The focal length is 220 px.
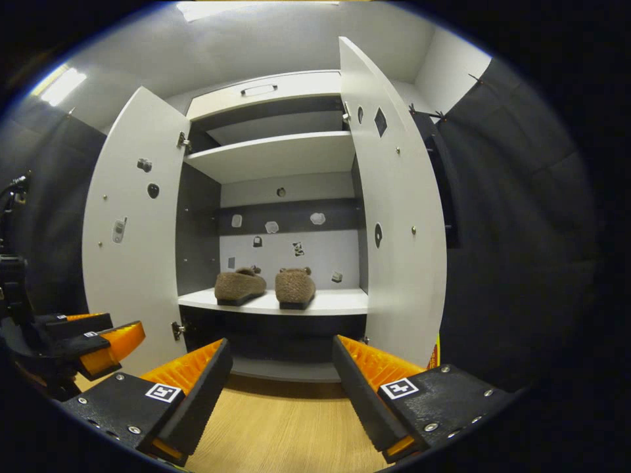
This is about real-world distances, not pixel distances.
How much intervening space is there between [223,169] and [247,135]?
0.179m

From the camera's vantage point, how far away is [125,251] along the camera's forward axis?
0.866 ft

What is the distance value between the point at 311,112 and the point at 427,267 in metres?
0.601

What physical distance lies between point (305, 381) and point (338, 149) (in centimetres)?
65.1

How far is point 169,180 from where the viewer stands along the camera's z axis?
0.400m

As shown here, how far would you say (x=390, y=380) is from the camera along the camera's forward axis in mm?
81

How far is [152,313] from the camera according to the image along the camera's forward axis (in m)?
0.311

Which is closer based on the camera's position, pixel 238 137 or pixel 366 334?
pixel 366 334

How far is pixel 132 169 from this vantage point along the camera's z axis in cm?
27.3

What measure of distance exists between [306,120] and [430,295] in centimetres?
65.3

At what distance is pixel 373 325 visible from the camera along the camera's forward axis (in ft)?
1.082

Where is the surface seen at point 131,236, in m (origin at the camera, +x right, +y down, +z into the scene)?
(-0.346, -0.002, 0.283)

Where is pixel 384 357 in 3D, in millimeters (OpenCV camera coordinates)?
(48, 85, 107)

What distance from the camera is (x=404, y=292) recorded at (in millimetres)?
208

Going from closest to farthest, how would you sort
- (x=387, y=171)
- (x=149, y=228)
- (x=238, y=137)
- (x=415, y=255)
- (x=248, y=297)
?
(x=415, y=255) → (x=387, y=171) → (x=149, y=228) → (x=248, y=297) → (x=238, y=137)

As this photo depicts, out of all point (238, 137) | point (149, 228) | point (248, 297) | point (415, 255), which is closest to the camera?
point (415, 255)

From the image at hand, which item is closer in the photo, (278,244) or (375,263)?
(375,263)

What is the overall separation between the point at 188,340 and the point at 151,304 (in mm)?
185

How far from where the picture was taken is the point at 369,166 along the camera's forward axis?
0.335 m

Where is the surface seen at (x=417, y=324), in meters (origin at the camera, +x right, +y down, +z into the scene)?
(0.100, 0.091, 0.164)

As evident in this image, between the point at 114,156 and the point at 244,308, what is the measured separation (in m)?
0.450

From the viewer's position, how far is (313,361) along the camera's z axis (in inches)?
17.29
